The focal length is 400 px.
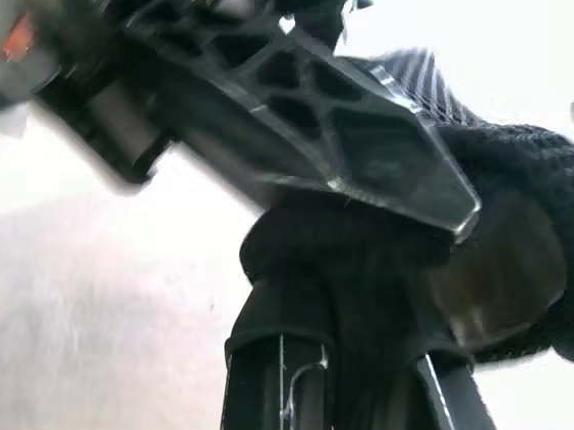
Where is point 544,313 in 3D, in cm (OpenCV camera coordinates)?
(4.7, 1.8, 7.5)

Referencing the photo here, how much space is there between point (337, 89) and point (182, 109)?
3.2 cm

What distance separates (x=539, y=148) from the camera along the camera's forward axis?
63 mm

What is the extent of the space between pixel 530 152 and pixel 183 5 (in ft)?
0.247

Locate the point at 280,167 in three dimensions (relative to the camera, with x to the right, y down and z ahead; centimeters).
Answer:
(-0.1, -0.8, 6.8)

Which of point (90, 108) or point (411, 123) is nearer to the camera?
point (411, 123)

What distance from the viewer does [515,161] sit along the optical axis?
2.50 inches

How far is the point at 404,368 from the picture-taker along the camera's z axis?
0.193 feet

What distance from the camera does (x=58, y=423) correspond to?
0.170 m

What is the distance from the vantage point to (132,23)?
0.285 feet

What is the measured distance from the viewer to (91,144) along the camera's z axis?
0.325 ft

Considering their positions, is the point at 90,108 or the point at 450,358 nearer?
the point at 450,358

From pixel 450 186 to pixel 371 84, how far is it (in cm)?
2.2

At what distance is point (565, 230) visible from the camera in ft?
0.214

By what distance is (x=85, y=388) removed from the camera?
18.1cm

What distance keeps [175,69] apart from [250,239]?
3.6 cm

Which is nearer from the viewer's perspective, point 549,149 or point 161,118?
point 549,149

